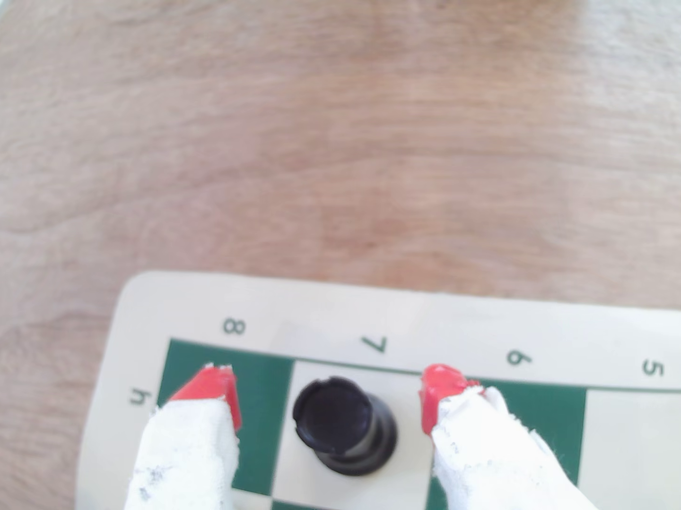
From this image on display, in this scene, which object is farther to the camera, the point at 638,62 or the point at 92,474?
the point at 638,62

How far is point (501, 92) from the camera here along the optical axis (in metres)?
0.175

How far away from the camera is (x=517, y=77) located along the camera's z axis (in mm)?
177

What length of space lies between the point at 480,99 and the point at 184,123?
9.9 centimetres

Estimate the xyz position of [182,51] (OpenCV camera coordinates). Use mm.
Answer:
(-63, -80, 209)

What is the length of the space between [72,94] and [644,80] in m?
0.223

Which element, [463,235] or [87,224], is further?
[87,224]

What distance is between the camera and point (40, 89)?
8.66 inches

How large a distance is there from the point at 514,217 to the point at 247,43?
0.118m

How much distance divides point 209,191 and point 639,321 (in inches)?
5.15

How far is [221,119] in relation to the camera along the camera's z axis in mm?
188

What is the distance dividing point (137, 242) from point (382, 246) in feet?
0.250

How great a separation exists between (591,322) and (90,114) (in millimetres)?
190

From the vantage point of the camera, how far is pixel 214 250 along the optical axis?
0.547 ft

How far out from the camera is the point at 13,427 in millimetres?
153

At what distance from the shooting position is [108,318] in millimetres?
163

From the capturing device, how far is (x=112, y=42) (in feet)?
0.728

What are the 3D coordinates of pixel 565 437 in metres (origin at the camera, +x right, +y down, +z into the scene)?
(0.055, 0.045, 0.128)

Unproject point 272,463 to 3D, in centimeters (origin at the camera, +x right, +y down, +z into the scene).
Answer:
(-1.8, 5.2, 13.7)

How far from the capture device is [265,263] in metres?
0.162
